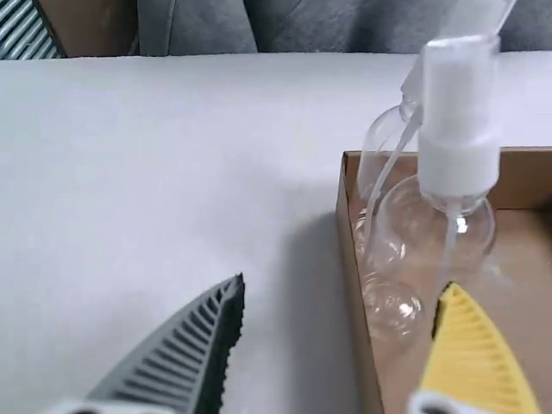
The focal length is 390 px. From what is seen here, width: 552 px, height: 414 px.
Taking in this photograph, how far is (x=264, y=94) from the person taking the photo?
32.0 cm

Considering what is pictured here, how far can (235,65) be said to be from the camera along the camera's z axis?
0.342 metres

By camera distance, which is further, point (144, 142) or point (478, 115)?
point (144, 142)

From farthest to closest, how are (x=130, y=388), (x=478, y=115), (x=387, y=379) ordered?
(x=387, y=379)
(x=478, y=115)
(x=130, y=388)

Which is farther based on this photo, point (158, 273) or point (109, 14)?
point (109, 14)

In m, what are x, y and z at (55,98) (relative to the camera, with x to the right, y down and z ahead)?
(-0.172, -0.085, 0.303)

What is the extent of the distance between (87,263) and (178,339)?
15.3 centimetres

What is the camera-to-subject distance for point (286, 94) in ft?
1.053

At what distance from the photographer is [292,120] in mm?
303

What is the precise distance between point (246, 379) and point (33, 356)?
10.5 cm

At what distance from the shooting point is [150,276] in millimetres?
218

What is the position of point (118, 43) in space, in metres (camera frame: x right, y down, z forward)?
(-0.409, -0.423, 1.005)

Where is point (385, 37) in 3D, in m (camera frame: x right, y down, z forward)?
(0.098, -0.155, 0.354)

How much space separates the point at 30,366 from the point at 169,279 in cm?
7.5

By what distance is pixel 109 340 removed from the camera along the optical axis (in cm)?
19.7

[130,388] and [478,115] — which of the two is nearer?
[130,388]

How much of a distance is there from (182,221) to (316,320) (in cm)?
10.1

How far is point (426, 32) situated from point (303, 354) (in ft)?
0.971

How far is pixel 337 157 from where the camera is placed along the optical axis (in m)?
0.281

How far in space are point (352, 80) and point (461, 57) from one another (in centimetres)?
24.4

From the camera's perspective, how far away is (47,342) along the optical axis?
0.639 ft

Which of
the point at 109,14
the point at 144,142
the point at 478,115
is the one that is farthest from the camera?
the point at 109,14

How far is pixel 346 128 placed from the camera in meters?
0.299
